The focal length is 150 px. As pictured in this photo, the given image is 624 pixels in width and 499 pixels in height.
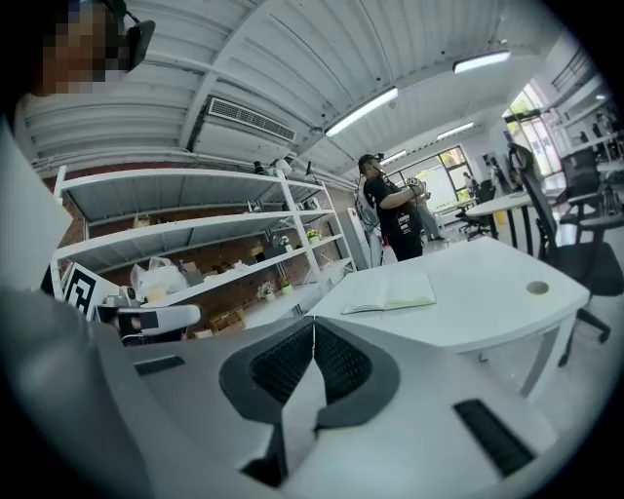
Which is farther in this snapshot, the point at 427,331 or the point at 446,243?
the point at 446,243

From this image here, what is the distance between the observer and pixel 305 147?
240.5 centimetres

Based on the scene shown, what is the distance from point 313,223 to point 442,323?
2.75 meters

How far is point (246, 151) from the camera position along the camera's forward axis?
173.9 cm

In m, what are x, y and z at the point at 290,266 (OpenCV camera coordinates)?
(-0.365, 0.299, 2.199)

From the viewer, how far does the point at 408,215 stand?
113.2 cm

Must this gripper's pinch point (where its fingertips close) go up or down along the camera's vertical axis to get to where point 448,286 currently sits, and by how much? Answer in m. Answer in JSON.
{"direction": "down", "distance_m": 0.062}

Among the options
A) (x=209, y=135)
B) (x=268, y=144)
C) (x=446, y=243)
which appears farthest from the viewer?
(x=446, y=243)

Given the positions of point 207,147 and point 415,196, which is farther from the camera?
point 207,147

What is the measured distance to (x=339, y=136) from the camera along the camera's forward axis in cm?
258.4

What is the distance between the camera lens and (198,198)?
1.21 metres

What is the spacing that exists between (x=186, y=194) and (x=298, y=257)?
1743 mm

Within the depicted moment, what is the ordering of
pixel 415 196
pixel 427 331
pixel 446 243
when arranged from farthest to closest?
pixel 446 243
pixel 415 196
pixel 427 331

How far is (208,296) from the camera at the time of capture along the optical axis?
1.26 meters

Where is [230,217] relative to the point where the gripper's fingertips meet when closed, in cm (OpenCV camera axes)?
(-63.0, -27.5, 91.9)

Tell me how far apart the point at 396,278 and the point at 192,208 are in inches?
73.21

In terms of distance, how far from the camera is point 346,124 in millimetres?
1732

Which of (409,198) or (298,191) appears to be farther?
(298,191)

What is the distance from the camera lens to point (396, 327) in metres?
0.29

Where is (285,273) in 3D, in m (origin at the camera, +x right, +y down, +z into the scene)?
(-0.397, 0.364, 1.978)

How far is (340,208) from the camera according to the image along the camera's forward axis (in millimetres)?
4445

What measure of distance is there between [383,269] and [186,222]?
4.016ft

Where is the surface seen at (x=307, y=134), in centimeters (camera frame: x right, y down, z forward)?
(-11.7, -200.9, 226.7)

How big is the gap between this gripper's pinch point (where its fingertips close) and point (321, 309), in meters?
0.50

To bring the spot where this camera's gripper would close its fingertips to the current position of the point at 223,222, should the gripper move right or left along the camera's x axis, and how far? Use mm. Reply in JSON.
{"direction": "left", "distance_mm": 666}

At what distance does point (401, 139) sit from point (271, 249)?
160.61 inches

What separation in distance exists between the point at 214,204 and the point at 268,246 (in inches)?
33.90
